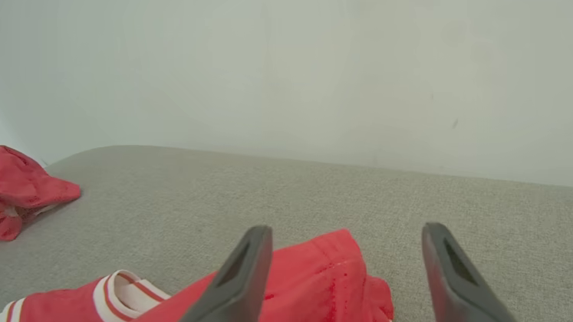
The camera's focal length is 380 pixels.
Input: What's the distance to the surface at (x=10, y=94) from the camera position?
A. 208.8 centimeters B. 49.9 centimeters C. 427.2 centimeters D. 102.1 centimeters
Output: D. 102.1 centimeters
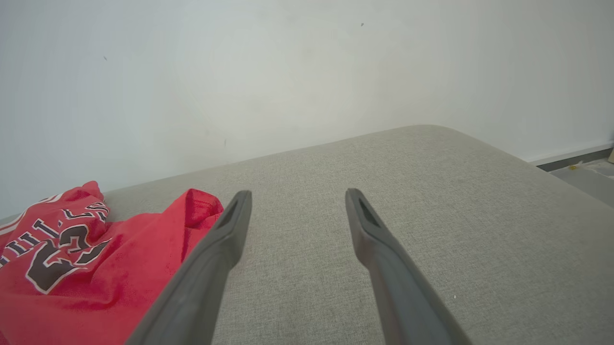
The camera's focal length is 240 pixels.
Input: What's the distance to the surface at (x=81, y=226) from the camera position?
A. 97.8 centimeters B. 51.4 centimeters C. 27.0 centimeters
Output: C. 27.0 centimeters
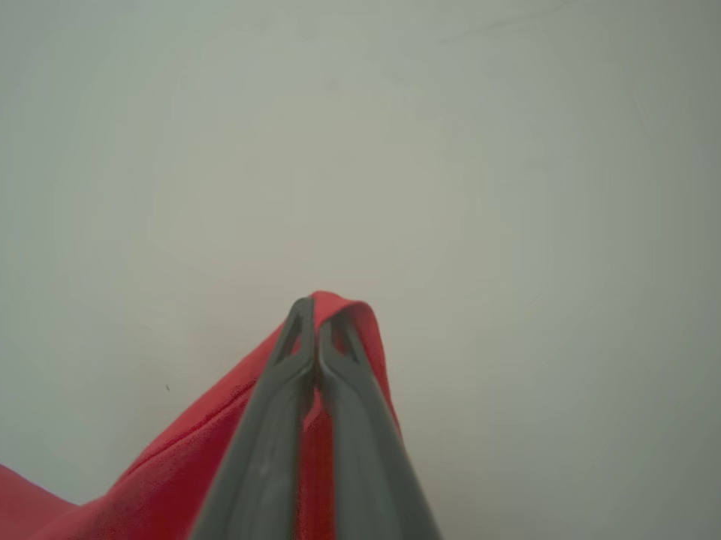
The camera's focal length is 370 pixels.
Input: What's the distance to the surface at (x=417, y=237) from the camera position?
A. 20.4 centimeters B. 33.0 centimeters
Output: B. 33.0 centimeters
